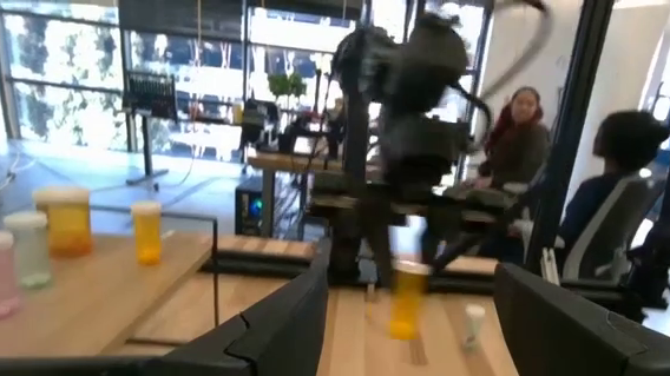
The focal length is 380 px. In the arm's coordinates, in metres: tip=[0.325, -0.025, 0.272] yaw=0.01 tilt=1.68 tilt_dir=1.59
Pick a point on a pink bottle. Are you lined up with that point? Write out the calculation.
Pink bottle: at (6, 282)
Where the gripper would land, going straight down: below the image
Gap right in the image ≈ -0.278 m
Gap up in the image ≈ 0.164 m
Image right, in the arm's axes = (cos(yaw), sin(yaw)) = (cos(0.01), sin(0.01)) = (1.000, 0.010)
Image up, in the arm's axes = (-sin(yaw), cos(yaw)) = (-0.010, 1.000)
Move = gap right * image right + gap up * image up = -0.278 * (1.000, 0.010) + 0.164 * (-0.010, 1.000) = (-0.280, 0.161) m
Target = tip + move = (0.325, -0.025) + (-0.280, 0.161) = (0.045, 0.136) m
Length of the move = sqrt((-0.280)^2 + 0.161^2) = 0.323 m
Lined up (within 0.02 m)? 0.323 >= 0.02, so no
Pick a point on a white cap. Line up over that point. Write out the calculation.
White cap: at (26, 219)
Where the gripper would land, going straight down: below the image
Gap right in the image ≈ -0.296 m
Gap up in the image ≈ 0.205 m
Image right, in the arm's axes = (cos(yaw), sin(yaw)) = (cos(0.01), sin(0.01)) = (1.000, 0.010)
Image up, in the arm's axes = (-sin(yaw), cos(yaw)) = (-0.010, 1.000)
Move = gap right * image right + gap up * image up = -0.296 * (1.000, 0.010) + 0.205 * (-0.010, 1.000) = (-0.298, 0.202) m
Target = tip + move = (0.325, -0.025) + (-0.298, 0.202) = (0.027, 0.177) m
Length of the move = sqrt((-0.298)^2 + 0.202^2) = 0.360 m
Lined up before moving (within 0.02 m)? 0.360 >= 0.02, so no
